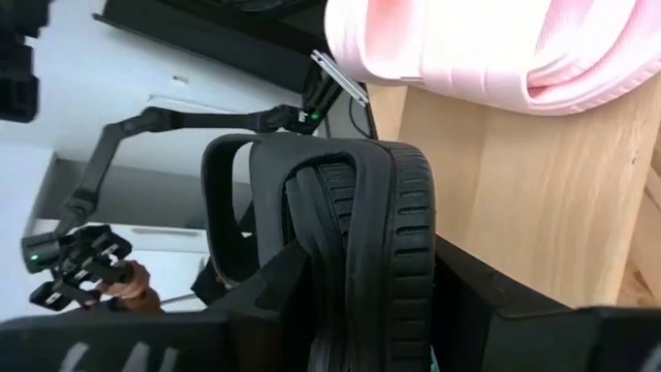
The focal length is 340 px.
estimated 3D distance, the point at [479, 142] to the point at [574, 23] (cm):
9.7
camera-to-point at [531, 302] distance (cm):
6.1
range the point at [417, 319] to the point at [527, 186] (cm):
16.9
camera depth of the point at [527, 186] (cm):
20.7
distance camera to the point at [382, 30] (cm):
24.4
